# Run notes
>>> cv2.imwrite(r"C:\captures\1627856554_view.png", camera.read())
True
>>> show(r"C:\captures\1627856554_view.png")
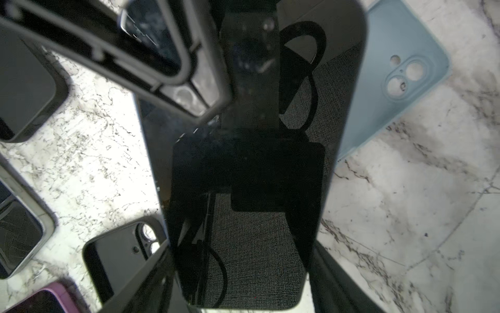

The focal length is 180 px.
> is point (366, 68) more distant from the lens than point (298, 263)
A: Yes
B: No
A
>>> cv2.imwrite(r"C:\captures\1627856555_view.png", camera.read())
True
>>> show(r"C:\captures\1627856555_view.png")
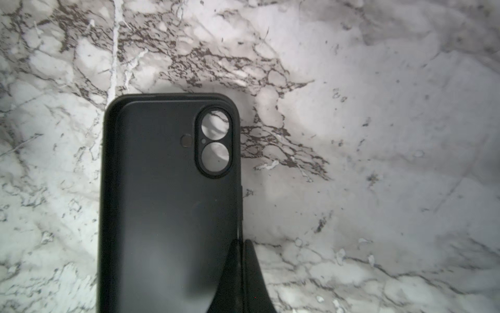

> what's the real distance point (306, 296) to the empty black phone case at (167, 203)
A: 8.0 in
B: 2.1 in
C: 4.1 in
C
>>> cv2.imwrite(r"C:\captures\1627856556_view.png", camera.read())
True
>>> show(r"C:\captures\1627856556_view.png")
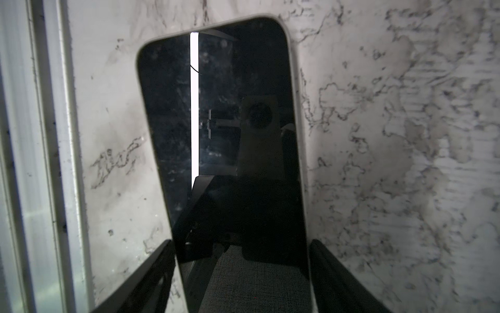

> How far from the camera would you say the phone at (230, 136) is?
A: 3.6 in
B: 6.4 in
A
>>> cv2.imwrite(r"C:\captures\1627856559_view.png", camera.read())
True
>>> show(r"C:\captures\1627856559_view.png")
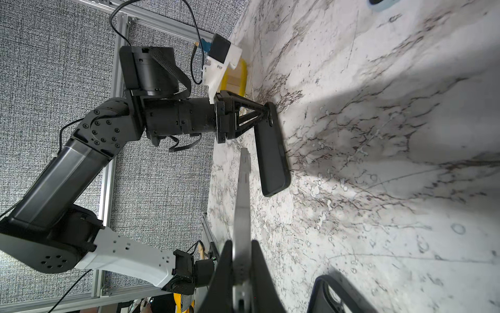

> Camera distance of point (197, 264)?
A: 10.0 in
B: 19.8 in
B
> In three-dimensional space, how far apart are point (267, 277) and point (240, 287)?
0.5 in
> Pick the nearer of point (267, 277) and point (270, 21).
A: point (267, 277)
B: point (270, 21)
A
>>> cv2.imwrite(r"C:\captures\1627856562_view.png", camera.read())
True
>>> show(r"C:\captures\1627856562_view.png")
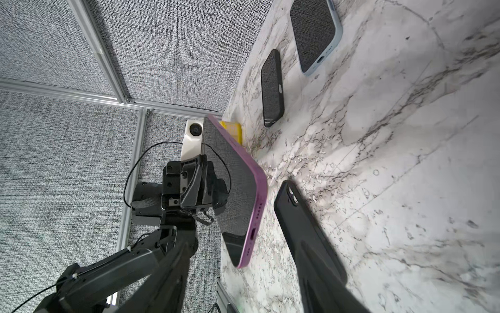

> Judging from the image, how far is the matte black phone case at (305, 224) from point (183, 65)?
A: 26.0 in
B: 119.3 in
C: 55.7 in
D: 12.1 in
A
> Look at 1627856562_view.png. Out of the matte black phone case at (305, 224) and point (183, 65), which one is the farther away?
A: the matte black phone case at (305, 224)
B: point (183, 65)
B
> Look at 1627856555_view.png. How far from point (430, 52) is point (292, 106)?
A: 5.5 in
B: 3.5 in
B
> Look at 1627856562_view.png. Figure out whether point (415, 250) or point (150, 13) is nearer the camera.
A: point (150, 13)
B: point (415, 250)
B
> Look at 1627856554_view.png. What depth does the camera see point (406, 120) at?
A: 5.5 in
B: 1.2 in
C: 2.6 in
A
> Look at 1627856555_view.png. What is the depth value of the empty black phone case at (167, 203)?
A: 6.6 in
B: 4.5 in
B
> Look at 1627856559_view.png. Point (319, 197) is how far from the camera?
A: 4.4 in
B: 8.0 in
B
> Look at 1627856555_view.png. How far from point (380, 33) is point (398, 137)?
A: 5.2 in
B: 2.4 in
B
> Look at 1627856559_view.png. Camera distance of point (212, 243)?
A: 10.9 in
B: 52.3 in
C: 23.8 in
C
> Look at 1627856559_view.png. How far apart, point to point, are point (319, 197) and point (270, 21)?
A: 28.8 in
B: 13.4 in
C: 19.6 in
B
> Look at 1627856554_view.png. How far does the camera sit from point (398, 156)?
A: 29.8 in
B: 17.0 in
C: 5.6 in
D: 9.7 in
C
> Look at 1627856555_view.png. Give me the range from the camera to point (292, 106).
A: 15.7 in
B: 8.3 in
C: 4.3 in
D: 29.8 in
C
